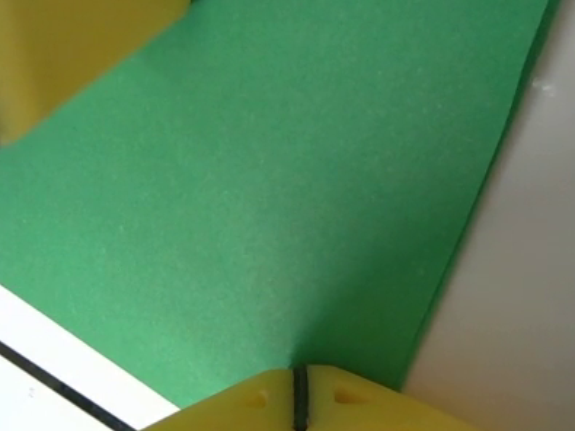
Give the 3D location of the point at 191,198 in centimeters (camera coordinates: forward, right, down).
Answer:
(9.7, -1.6, -0.3)

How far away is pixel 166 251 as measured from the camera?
10.3cm

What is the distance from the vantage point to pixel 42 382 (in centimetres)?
13.2

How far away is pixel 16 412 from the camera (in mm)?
141

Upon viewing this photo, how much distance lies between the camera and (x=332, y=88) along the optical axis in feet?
0.262

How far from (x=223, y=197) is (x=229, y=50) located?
2.3 cm

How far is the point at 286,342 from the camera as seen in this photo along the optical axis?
9.6cm

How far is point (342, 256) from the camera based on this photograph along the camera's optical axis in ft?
0.283

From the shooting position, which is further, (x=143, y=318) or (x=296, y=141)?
(x=143, y=318)

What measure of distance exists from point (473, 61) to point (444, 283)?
0.098 ft

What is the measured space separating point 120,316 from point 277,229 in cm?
4.2

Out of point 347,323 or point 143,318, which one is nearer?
point 347,323

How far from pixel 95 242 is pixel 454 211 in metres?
0.069

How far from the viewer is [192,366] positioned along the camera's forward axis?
0.351 ft

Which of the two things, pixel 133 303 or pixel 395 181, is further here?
pixel 133 303

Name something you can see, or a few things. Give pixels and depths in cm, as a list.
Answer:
- paper (278,155): 8.7 cm

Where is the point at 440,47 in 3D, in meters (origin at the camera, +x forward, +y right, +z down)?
(0.071, 0.019, -0.021)

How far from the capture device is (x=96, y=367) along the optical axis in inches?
4.76
